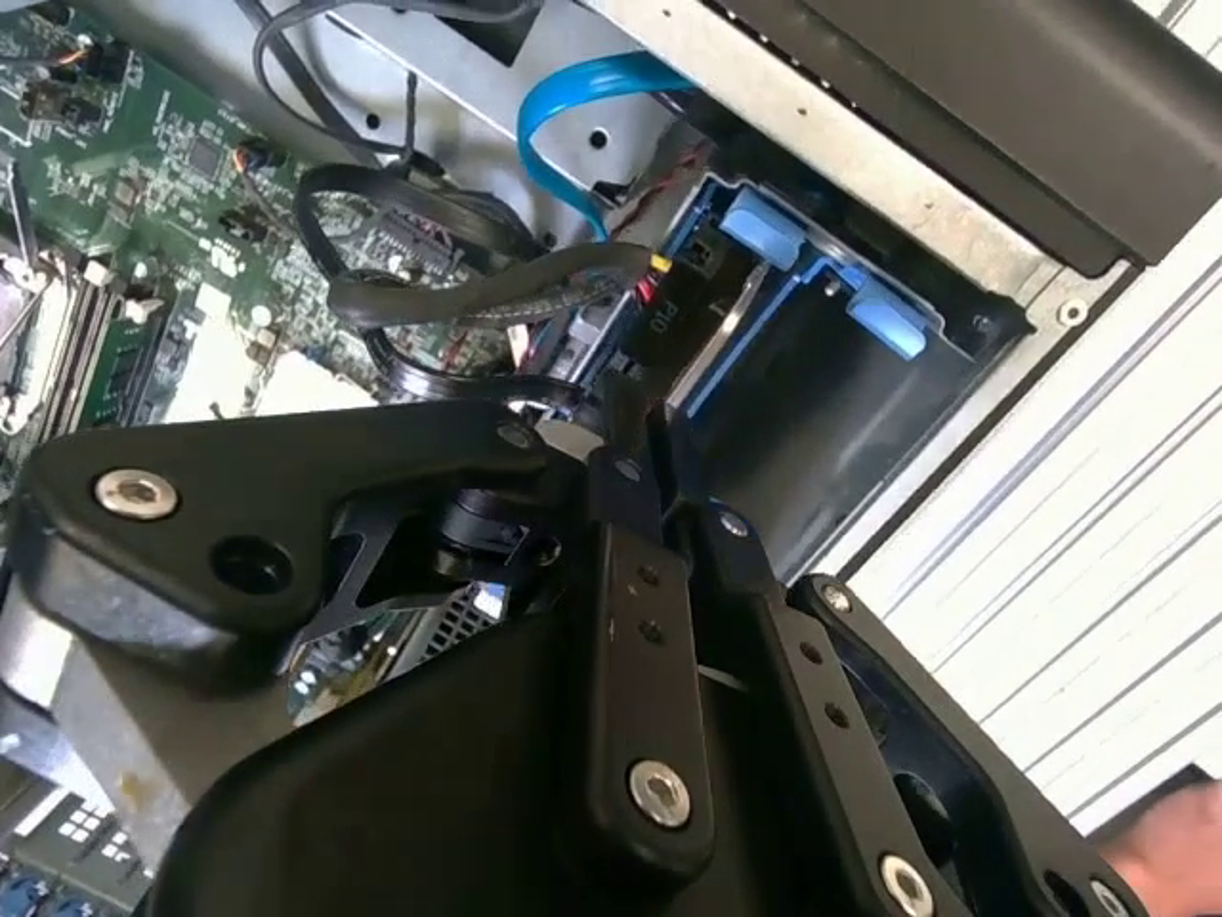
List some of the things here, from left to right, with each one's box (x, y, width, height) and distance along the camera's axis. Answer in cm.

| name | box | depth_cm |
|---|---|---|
| green motherboard | [0, 4, 508, 424] | 30.1 |
| black sleeved cable | [235, 0, 145, 168] | 28.0 |
| black sleeved cable | [443, 189, 90, 52] | 28.3 |
| blue flat cable | [517, 52, 174, 189] | 13.8 |

